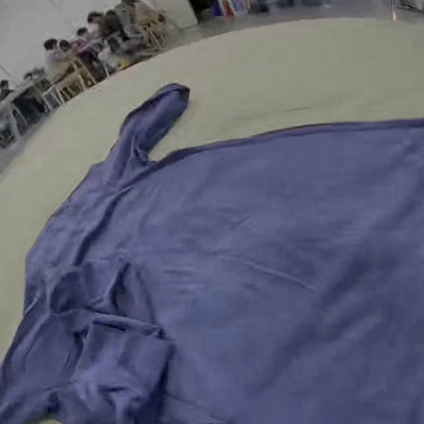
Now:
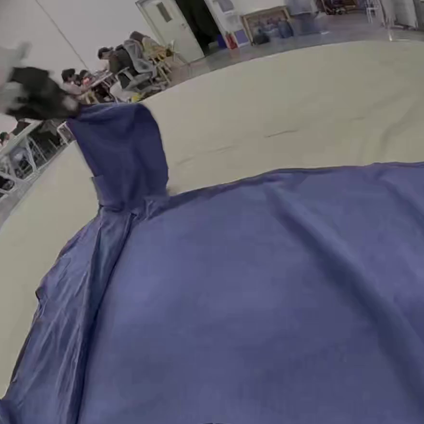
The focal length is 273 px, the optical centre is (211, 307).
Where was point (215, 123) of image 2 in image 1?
[221, 86]
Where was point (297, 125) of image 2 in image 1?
[316, 93]
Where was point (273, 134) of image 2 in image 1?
[290, 101]
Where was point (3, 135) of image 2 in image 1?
out of view
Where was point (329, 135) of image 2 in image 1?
[353, 108]
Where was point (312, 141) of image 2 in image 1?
[336, 113]
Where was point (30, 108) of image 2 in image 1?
moved
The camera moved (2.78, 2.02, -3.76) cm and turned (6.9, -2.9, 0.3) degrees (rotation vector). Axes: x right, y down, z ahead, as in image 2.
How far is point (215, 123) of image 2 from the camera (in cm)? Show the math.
In image 1: (221, 86)
Lens distortion: too large to triangulate
Depth ≈ 47.5 cm
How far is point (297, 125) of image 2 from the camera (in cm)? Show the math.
In image 1: (316, 93)
Lens distortion: too large to triangulate
Depth ≈ 35.8 cm
